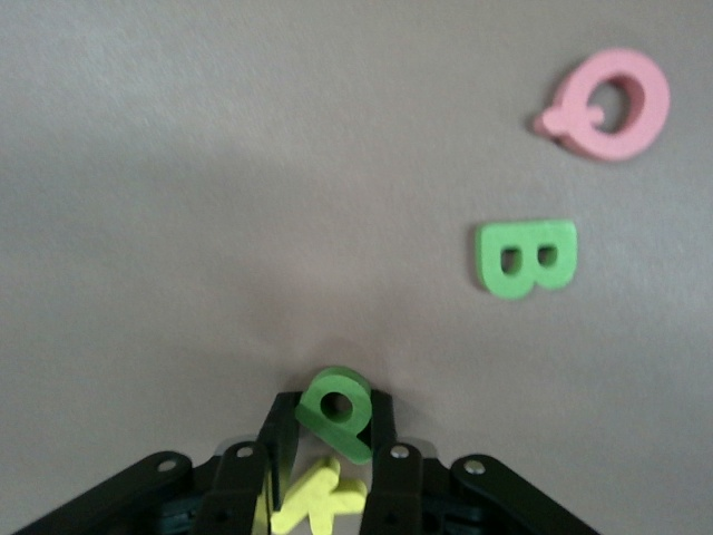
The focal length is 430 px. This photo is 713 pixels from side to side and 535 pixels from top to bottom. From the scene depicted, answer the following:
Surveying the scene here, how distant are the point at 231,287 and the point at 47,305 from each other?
69mm

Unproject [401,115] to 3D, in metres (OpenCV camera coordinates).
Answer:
(0.014, -0.052, 0.144)

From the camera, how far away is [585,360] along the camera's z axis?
154 mm

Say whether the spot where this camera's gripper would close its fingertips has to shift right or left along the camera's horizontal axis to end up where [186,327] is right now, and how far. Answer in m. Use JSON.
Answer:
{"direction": "left", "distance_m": 0.052}

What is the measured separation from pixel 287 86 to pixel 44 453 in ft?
0.540

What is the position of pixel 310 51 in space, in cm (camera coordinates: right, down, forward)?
(-1.6, -7.3, 14.2)

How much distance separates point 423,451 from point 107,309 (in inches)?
5.00

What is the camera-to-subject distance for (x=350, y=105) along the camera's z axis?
0.144m

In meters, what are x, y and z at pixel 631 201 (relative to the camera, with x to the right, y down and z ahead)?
(0.092, -0.024, 0.146)

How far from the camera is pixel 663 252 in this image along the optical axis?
148 millimetres

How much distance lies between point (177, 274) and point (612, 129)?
0.518ft

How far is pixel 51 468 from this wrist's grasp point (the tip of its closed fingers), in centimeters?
10.9

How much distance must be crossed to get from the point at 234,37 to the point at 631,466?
20.7 centimetres

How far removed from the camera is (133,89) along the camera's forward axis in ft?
0.476

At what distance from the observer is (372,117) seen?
0.145 m

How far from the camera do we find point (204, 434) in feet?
0.529

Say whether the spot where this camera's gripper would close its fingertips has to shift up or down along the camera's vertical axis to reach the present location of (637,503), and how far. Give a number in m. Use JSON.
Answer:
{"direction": "down", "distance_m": 0.024}

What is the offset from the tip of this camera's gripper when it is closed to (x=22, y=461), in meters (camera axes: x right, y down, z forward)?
(-0.119, 0.011, 0.000)

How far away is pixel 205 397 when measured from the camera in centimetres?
15.9

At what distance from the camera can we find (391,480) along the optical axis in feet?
0.337

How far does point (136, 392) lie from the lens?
0.160 meters
